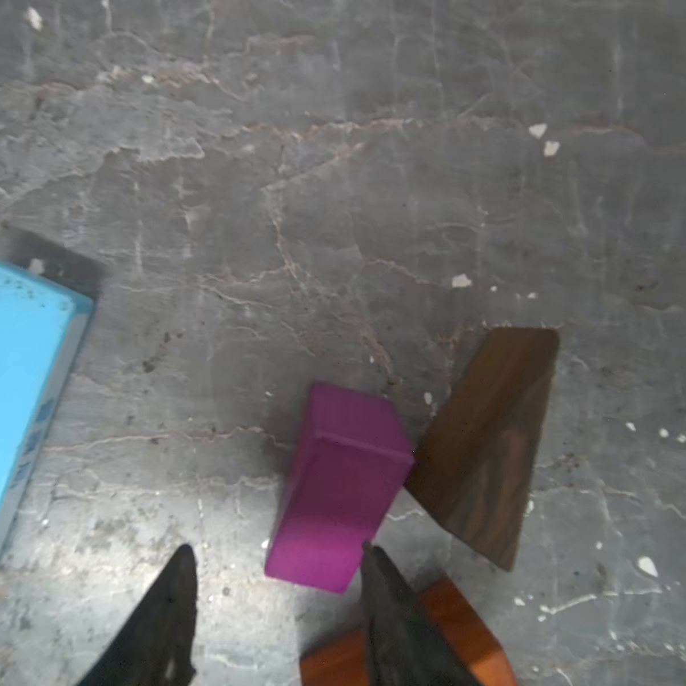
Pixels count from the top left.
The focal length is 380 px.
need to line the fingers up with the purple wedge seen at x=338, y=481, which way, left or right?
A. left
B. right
B
